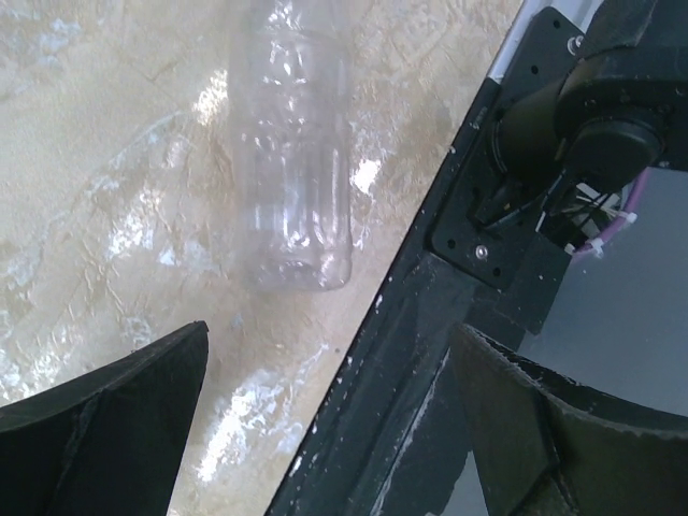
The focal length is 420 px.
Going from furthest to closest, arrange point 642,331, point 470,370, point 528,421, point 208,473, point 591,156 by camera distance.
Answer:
point 642,331 > point 208,473 > point 591,156 > point 470,370 > point 528,421

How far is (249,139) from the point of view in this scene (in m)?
0.250

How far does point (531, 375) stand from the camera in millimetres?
93

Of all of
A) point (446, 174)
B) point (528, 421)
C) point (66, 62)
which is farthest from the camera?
point (446, 174)

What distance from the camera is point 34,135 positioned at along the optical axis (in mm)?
217

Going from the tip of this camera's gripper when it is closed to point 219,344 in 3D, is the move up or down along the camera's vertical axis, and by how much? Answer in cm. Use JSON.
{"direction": "down", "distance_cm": 2.5}

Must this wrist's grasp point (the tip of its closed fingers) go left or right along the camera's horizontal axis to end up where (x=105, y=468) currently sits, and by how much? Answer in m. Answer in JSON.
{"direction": "left", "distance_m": 0.042}

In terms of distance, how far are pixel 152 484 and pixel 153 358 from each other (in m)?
0.031

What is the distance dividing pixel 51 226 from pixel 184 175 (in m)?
0.073

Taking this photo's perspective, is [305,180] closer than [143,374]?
No

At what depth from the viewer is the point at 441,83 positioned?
28.7 centimetres

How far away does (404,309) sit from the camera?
0.278 metres

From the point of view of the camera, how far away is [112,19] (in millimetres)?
226

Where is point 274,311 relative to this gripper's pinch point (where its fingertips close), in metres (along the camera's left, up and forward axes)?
(0.038, -0.006, 0.108)

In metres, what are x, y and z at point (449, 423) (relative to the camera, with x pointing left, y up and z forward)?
(-0.067, -0.110, 0.284)

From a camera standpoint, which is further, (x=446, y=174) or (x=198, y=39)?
(x=446, y=174)

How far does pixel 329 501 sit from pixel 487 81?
0.302m

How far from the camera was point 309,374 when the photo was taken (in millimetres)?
263

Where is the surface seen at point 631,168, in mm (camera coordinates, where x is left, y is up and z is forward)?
(-130, 43, 192)

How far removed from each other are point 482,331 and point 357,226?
0.376ft

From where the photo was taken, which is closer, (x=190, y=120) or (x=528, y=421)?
(x=528, y=421)

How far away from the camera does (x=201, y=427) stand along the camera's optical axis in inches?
9.63

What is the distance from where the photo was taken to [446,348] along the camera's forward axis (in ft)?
0.934

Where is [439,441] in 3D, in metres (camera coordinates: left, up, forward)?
(-0.060, -0.122, 0.282)

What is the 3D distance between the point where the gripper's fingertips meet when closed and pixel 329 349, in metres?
0.123

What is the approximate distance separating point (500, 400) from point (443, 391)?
0.194 meters

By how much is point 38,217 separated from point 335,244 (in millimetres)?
163
